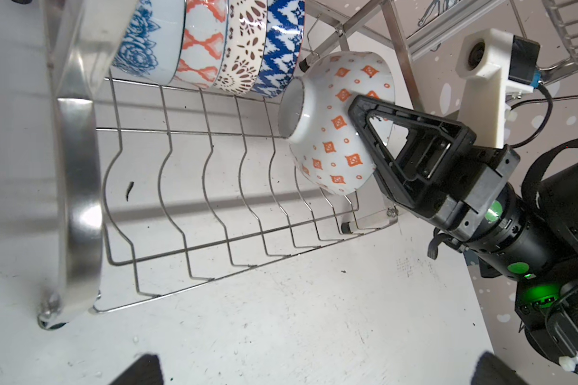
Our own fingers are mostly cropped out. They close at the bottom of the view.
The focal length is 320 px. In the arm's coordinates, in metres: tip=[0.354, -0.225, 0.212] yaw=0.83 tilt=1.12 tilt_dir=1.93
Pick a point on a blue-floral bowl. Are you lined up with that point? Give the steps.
Blue-floral bowl: pixel (142, 35)
Going straight down, the gripper lands at: (116, 365)
Gap right in the picture ≈ -0.057 m, ignoring height (the point only appears right of the landing spot because of the viewpoint)
Gap up in the picture ≈ 0.153 m
Picture right, in the arm's axes = (cos(yaw), sin(yaw)) = (cos(0.83), sin(0.83)) = (0.675, 0.738)
Picture up, in the arm's axes = (-sin(yaw), cos(yaw)) = (-0.738, 0.675)
Move = gap right · picture right + gap up · picture up = -0.057 · (0.675, 0.738) + 0.153 · (-0.738, 0.675) = (-0.151, 0.061) m
Target = tip + move = (0.354, -0.225) + (-0.151, 0.061) = (0.203, -0.164) m
Distance to move = √((-0.151)² + 0.061²) = 0.163 m
Lined up (within 0.02 m)? 0.163 ≥ 0.02, so no
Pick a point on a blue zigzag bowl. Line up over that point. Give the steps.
Blue zigzag bowl: pixel (280, 24)
Going straight down, the gripper lands at: (116, 365)
Gap right in the picture ≈ 0.016 m
Gap up in the picture ≈ 0.197 m
Picture right, in the arm's axes = (cos(yaw), sin(yaw)) = (cos(0.83), sin(0.83)) = (0.675, 0.738)
Picture up, in the arm's axes = (-sin(yaw), cos(yaw)) = (-0.738, 0.675)
Move = gap right · picture right + gap up · picture up = 0.016 · (0.675, 0.738) + 0.197 · (-0.738, 0.675) = (-0.135, 0.145) m
Target = tip + move = (0.354, -0.225) + (-0.135, 0.145) = (0.219, -0.080) m
Distance to move = √((-0.135)² + 0.145²) = 0.198 m
Lined up to begin with (within 0.02 m)? 0.198 ≥ 0.02, so no
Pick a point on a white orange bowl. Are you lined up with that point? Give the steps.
White orange bowl: pixel (330, 137)
Going straight down, the gripper lands at: (116, 365)
Gap right in the picture ≈ 0.070 m
Gap up in the picture ≈ 0.136 m
Picture right, in the arm's axes = (cos(yaw), sin(yaw)) = (cos(0.83), sin(0.83)) = (0.675, 0.738)
Picture up, in the arm's axes = (-sin(yaw), cos(yaw)) = (-0.738, 0.675)
Move = gap right · picture right + gap up · picture up = 0.070 · (0.675, 0.738) + 0.136 · (-0.738, 0.675) = (-0.053, 0.143) m
Target = tip + move = (0.354, -0.225) + (-0.053, 0.143) = (0.301, -0.082) m
Distance to move = √((-0.053)² + 0.143²) = 0.153 m
Lined up (within 0.02 m)? 0.153 ≥ 0.02, so no
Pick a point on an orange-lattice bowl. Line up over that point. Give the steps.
Orange-lattice bowl: pixel (204, 5)
Going straight down, the gripper lands at: (116, 365)
Gap right in the picture ≈ -0.035 m, ignoring height (the point only appears right of the landing spot because of the viewpoint)
Gap up in the picture ≈ 0.173 m
Picture right, in the arm's axes = (cos(yaw), sin(yaw)) = (cos(0.83), sin(0.83)) = (0.675, 0.738)
Picture up, in the arm's axes = (-sin(yaw), cos(yaw)) = (-0.738, 0.675)
Move = gap right · picture right + gap up · picture up = -0.035 · (0.675, 0.738) + 0.173 · (-0.738, 0.675) = (-0.151, 0.091) m
Target = tip + move = (0.354, -0.225) + (-0.151, 0.091) = (0.203, -0.134) m
Distance to move = √((-0.151)² + 0.091²) = 0.176 m
Lined up to begin with (within 0.02 m)? 0.176 ≥ 0.02, so no
